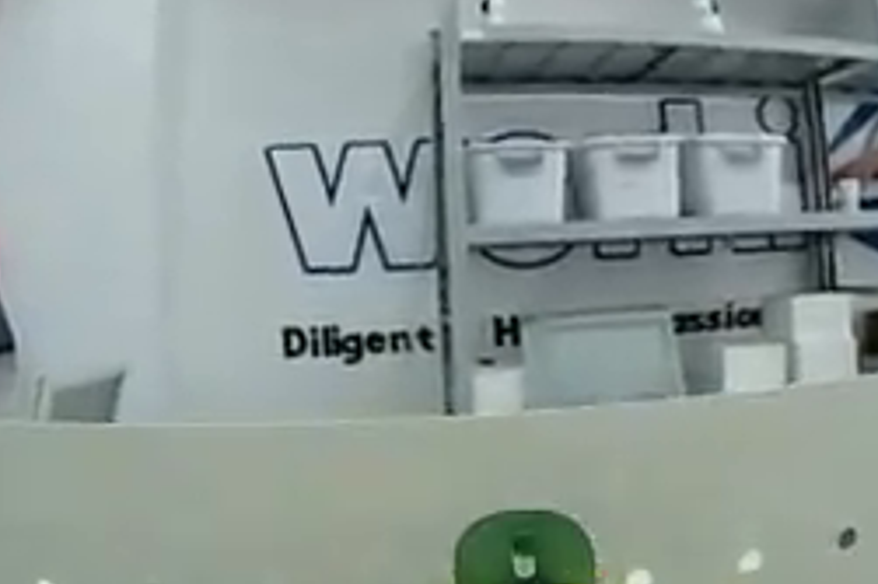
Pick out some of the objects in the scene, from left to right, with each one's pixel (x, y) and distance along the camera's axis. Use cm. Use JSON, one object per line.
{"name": "white storage bin", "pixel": [498, 389], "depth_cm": 206.0}
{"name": "white storage bin", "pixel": [512, 183], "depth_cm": 204.1}
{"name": "white storage bin", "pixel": [613, 176], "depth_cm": 207.1}
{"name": "white storage bin", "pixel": [722, 173], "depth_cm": 209.7}
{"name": "white storage bin", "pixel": [739, 365], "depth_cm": 218.1}
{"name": "white storage bin", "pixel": [788, 316], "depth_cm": 229.2}
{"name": "white storage bin", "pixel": [816, 358], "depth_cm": 219.6}

